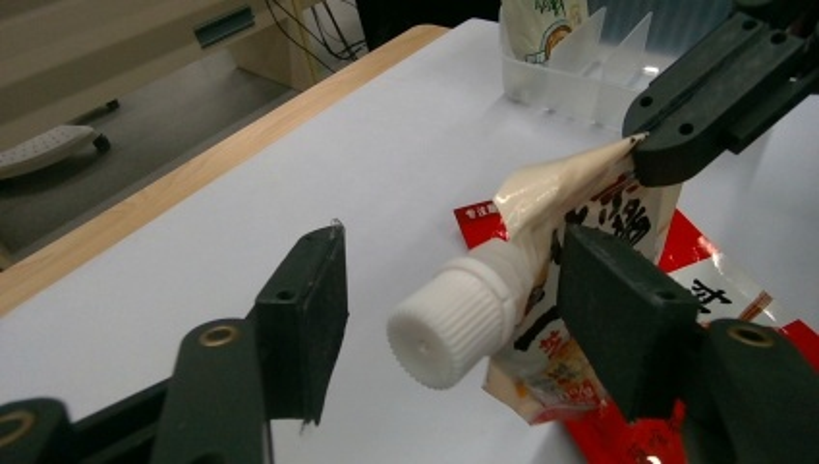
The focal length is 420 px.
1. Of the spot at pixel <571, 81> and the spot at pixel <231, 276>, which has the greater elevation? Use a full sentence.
Of the spot at pixel <571, 81> and the spot at pixel <231, 276>, the spot at pixel <571, 81> is higher.
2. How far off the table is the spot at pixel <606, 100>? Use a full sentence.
The spot at pixel <606, 100> is 28 millimeters above the table.
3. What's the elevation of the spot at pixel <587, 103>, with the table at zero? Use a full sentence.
Measured up from the table, the spot at pixel <587, 103> is at 20 millimeters.
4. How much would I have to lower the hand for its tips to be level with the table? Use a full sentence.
The tool tip's height over the table is 156 millimeters.
